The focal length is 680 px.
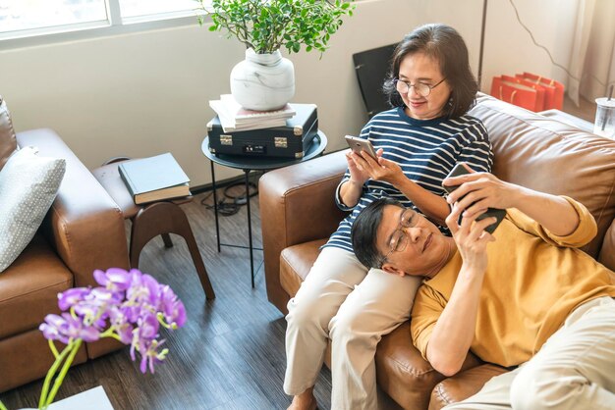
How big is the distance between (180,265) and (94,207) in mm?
764

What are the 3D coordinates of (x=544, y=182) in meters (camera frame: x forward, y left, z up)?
(1.88, -0.65, 0.06)

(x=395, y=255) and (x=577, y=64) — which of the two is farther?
(x=577, y=64)

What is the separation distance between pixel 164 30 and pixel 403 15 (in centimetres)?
133

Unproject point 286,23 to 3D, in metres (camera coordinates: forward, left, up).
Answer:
(2.35, 0.07, 0.63)

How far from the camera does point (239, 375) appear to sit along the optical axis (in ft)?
7.22

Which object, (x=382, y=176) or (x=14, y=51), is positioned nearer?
(x=382, y=176)

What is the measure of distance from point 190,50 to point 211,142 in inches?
30.6

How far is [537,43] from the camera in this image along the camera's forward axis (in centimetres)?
423

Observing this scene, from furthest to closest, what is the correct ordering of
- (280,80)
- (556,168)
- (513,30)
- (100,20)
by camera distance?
(513,30), (100,20), (280,80), (556,168)

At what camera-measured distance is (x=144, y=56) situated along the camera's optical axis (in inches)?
118

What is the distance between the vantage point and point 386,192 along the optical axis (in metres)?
2.05

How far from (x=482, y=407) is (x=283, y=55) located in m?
2.22

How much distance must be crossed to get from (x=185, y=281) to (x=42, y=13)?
128cm

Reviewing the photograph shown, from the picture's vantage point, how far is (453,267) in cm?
176

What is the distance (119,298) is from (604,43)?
4.02 meters

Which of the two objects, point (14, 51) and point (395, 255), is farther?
point (14, 51)

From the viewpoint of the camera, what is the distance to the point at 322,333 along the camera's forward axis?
6.15 feet

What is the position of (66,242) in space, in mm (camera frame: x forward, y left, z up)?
(2053, 726, -114)

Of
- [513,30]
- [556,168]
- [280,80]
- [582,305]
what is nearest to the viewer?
[582,305]

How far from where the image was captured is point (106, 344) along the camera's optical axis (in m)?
2.22

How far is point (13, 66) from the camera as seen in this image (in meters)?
2.73

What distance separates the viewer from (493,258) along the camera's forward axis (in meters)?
1.72
